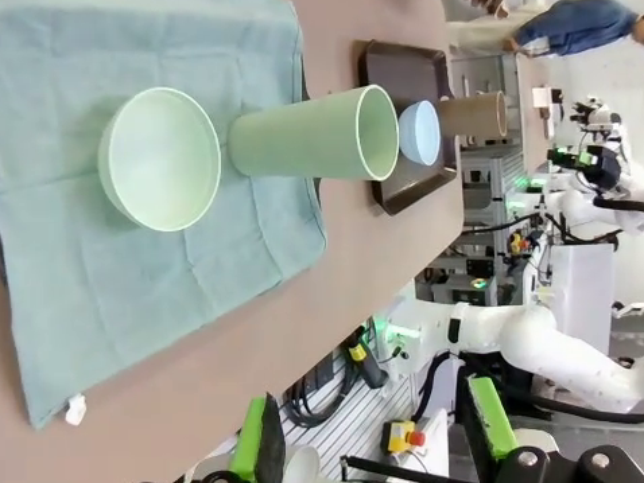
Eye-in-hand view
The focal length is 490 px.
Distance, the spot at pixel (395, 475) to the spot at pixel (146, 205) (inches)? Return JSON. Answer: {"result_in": 27.1}
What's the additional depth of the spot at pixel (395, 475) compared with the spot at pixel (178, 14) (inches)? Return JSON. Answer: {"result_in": 16.2}
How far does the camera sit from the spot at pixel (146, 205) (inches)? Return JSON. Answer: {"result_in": 15.5}
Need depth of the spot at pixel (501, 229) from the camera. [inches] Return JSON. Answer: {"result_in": 93.2}
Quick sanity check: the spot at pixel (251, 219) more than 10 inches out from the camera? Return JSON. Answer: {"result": true}
